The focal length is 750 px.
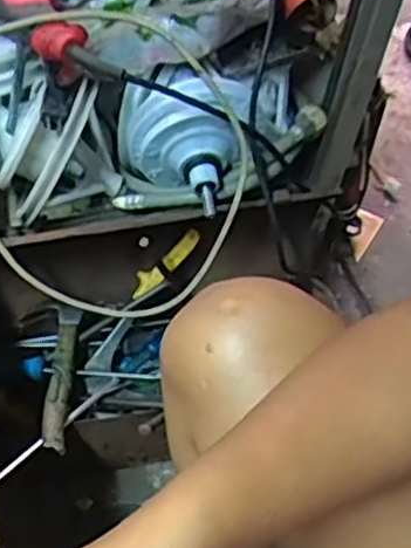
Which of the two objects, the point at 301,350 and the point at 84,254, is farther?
the point at 84,254

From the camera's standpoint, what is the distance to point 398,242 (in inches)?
45.44

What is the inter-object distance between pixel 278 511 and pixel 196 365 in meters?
0.136

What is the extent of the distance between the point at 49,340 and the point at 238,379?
0.472 metres

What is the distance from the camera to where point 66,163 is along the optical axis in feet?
2.607

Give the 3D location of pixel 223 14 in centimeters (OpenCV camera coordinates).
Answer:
(1.5, -24.2, 76.7)

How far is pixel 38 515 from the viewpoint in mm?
816

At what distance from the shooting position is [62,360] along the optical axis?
31.57 inches

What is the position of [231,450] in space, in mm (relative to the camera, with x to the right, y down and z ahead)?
(12, 78, 324)

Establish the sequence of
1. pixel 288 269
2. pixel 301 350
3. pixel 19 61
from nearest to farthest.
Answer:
pixel 301 350, pixel 19 61, pixel 288 269

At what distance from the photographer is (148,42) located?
2.675 feet

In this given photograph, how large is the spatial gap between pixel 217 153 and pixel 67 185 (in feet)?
0.629

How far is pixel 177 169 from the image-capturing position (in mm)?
834

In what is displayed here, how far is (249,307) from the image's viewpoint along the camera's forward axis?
17.44 inches

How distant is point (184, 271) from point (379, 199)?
462 millimetres

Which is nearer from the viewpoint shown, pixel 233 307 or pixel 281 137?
pixel 233 307

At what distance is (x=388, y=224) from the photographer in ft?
3.823

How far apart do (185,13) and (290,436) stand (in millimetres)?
555

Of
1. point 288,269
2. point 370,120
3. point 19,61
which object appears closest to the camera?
point 19,61

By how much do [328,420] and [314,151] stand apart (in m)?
0.575

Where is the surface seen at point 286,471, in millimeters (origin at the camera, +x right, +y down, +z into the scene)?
(36, 87, 323)

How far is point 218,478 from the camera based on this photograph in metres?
0.304

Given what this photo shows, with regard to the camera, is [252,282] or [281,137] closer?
[252,282]
